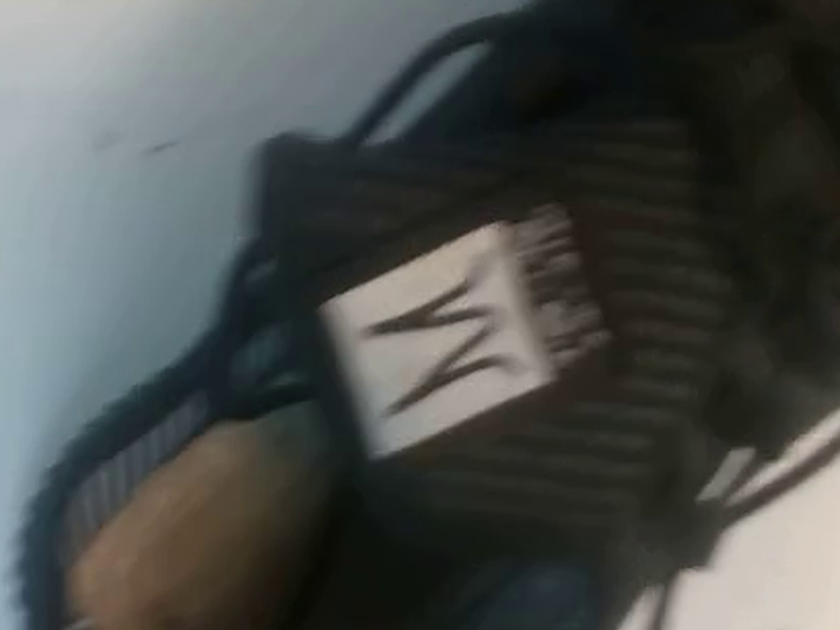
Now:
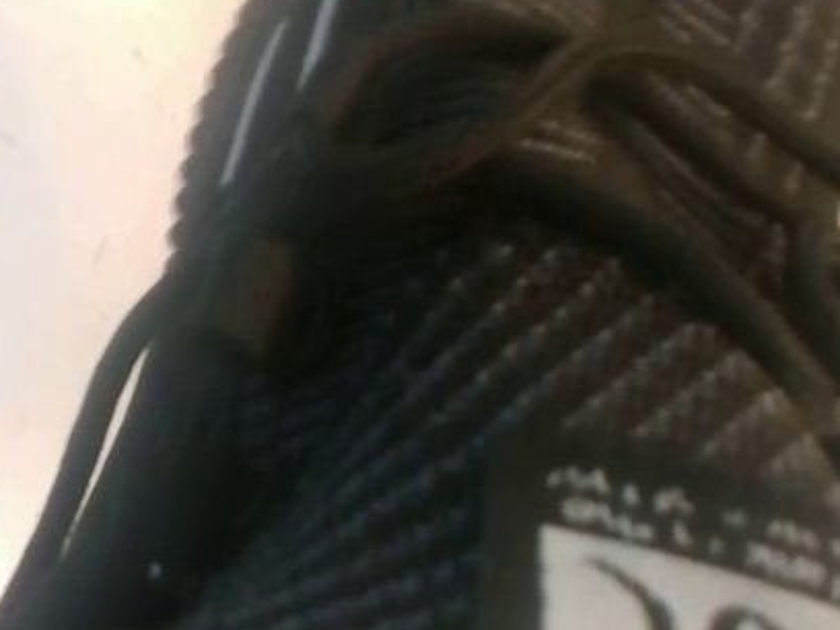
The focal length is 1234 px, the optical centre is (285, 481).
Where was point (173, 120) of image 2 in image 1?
out of view
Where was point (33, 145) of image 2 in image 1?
out of view
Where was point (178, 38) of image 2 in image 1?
out of view
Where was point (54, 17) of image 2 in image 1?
out of view
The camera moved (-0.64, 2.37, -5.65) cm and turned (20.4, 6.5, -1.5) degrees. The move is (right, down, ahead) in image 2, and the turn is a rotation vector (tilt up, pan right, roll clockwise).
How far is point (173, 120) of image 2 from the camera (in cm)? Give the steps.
In image 1: out of view, so can't triangulate
Estimated depth ~ 33.7 cm
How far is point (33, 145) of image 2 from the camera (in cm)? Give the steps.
In image 1: out of view, so can't triangulate
Estimated depth ~ 33.3 cm
